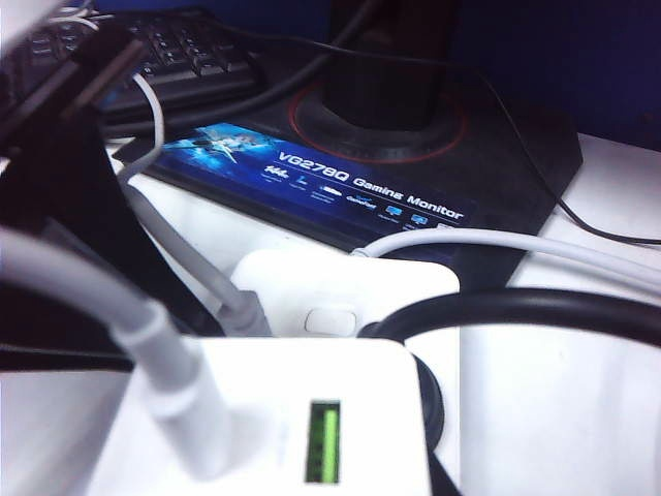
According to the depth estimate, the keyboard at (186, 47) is 33.6cm from the camera.
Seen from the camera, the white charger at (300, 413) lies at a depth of 6.6cm.
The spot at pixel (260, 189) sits 25.6cm from the camera.
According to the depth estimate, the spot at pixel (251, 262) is 18.8cm from the camera.
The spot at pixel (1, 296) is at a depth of 10.1cm.
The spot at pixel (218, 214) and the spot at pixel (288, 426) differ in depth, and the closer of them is the spot at pixel (288, 426).
